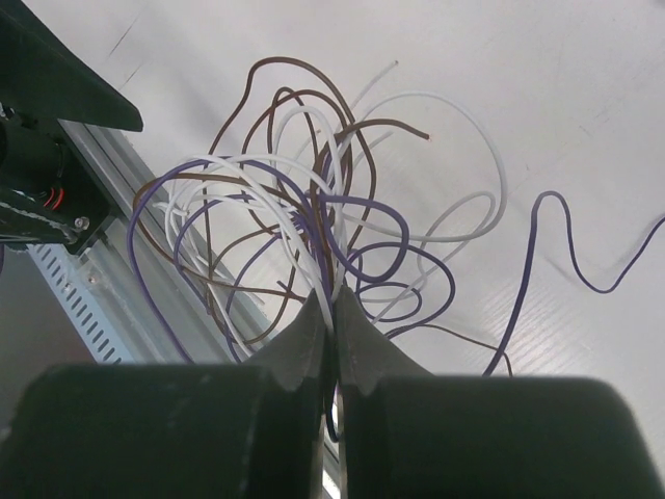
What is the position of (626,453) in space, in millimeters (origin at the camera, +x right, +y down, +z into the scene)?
(22, 16, 31)

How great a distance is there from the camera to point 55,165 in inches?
15.61

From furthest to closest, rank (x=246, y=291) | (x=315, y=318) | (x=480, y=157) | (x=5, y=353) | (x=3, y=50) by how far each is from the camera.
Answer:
1. (x=5, y=353)
2. (x=246, y=291)
3. (x=480, y=157)
4. (x=3, y=50)
5. (x=315, y=318)

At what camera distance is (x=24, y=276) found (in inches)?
16.98

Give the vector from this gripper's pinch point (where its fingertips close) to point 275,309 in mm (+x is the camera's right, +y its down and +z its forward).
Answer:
(-51, 31, 194)

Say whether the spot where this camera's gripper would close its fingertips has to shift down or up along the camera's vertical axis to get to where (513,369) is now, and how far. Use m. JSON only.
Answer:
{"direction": "down", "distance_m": 0.067}

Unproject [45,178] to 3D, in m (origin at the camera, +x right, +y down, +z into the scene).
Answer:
(-0.283, -0.069, 0.389)

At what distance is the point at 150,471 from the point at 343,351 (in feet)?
0.20

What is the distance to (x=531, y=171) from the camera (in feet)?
0.97

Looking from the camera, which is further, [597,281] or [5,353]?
[5,353]

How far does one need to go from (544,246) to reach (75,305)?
0.43 meters

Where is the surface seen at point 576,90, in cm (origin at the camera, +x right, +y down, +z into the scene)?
(16.9, -11.4, 29.2)

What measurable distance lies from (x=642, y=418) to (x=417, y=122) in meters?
0.26

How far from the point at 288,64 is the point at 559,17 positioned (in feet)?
0.70

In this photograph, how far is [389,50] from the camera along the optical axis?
0.33 meters

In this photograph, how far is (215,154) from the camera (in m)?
0.37

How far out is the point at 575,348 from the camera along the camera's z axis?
28.0cm

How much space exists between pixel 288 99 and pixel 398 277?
0.18 m

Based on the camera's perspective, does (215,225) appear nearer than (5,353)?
Yes

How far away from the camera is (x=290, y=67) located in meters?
0.35

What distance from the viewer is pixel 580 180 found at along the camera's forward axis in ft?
0.94

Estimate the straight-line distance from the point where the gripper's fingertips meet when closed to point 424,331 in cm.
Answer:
17.7

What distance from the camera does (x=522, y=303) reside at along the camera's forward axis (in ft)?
0.95

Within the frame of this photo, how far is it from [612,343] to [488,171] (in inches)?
5.71

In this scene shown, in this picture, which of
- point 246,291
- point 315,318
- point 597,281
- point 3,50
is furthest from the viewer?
point 246,291

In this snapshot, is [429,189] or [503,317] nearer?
[503,317]

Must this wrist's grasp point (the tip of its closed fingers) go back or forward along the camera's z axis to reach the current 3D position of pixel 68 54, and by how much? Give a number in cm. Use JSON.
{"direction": "forward", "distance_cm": 4.3}
